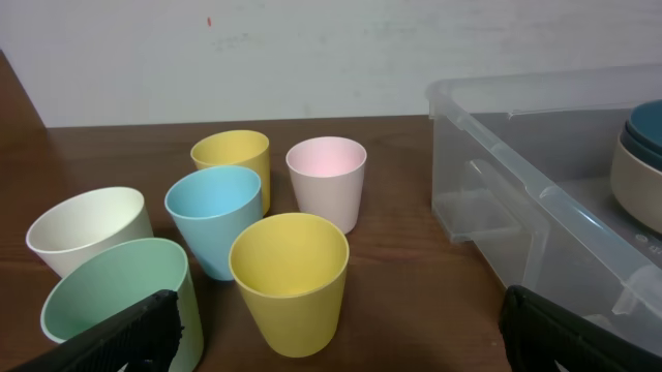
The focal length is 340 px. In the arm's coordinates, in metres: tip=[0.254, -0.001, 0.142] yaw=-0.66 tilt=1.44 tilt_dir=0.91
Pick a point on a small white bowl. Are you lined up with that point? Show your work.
Small white bowl: at (635, 176)
Spot straight below the gripper: below the picture
Error right in the picture: about 0.271 m
Error up in the picture: about 0.195 m
Picture right, in the arm's axes = (cos(yaw), sin(yaw)) = (cos(-0.66), sin(-0.66)) = (0.790, -0.613)
Picture up, in the arm's axes = (-sin(yaw), cos(yaw)) = (0.613, 0.790)
Move = error right * picture right + error up * picture up = 0.271 * (0.790, -0.613) + 0.195 * (0.613, 0.790) = (0.334, -0.012) m
Target = tip + move = (0.254, -0.001) + (0.334, -0.012) = (0.588, -0.013) m
Distance to move = sqrt(0.334^2 + (-0.012)^2) = 0.334 m
Lined up (within 0.02 m)? 0.334 >= 0.02, so no
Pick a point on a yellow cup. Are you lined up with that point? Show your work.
Yellow cup: at (291, 251)
Spot straight below the gripper: below the picture
Error right in the picture: about -0.033 m
Error up in the picture: about 0.122 m
Picture right, in the arm's axes = (cos(yaw), sin(yaw)) = (cos(-0.66), sin(-0.66)) = (0.790, -0.613)
Picture up, in the arm's axes = (-sin(yaw), cos(yaw)) = (0.613, 0.790)
Move = error right * picture right + error up * picture up = -0.033 * (0.790, -0.613) + 0.122 * (0.613, 0.790) = (0.049, 0.117) m
Target = tip + move = (0.254, -0.001) + (0.049, 0.117) = (0.303, 0.116) m
Distance to move = sqrt(0.049^2 + 0.117^2) = 0.127 m
Lined up (within 0.02 m)? 0.127 >= 0.02, so no
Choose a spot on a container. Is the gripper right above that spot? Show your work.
Container: at (554, 197)
Spot straight below the gripper: below the picture
Error right in the picture: about 0.117 m
Error up in the picture: about 0.084 m
Picture right, in the arm's axes = (cos(yaw), sin(yaw)) = (cos(-0.66), sin(-0.66)) = (0.790, -0.613)
Picture up, in the arm's axes = (-sin(yaw), cos(yaw)) = (0.613, 0.790)
Move = error right * picture right + error up * picture up = 0.117 * (0.790, -0.613) + 0.084 * (0.613, 0.790) = (0.144, -0.005) m
Target = tip + move = (0.254, -0.001) + (0.144, -0.005) = (0.398, -0.006) m
Distance to move = sqrt(0.144^2 + (-0.005)^2) = 0.144 m
Lined up (within 0.02 m)? 0.144 >= 0.02, so no
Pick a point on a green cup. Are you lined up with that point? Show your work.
Green cup: at (141, 268)
Spot straight below the gripper: below the picture
Error right in the picture: about -0.135 m
Error up in the picture: about 0.101 m
Picture right, in the arm's axes = (cos(yaw), sin(yaw)) = (cos(-0.66), sin(-0.66)) = (0.790, -0.613)
Picture up, in the arm's axes = (-sin(yaw), cos(yaw)) = (0.613, 0.790)
Move = error right * picture right + error up * picture up = -0.135 * (0.790, -0.613) + 0.101 * (0.613, 0.790) = (-0.045, 0.163) m
Target = tip + move = (0.254, -0.001) + (-0.045, 0.163) = (0.209, 0.162) m
Distance to move = sqrt((-0.045)^2 + 0.163^2) = 0.169 m
Lined up (within 0.02 m)? 0.169 >= 0.02, so no
